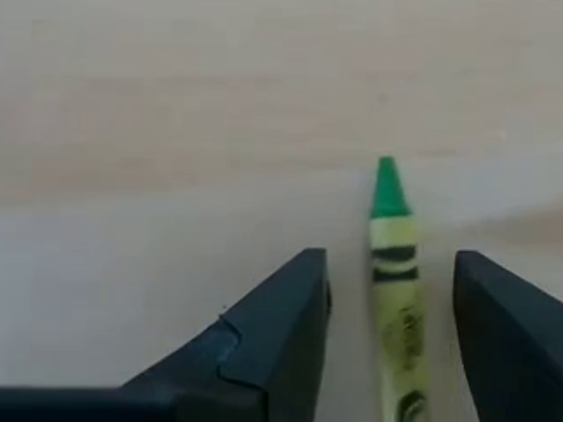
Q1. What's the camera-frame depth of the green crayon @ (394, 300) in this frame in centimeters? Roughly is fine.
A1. 9

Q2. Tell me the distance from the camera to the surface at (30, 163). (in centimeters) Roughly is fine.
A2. 10

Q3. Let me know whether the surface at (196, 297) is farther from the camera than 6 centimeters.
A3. Yes

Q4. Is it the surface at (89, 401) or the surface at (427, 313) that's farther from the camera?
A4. surface at (427, 313)

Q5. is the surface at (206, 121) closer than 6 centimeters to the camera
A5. No

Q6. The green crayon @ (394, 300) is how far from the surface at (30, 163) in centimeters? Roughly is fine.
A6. 7

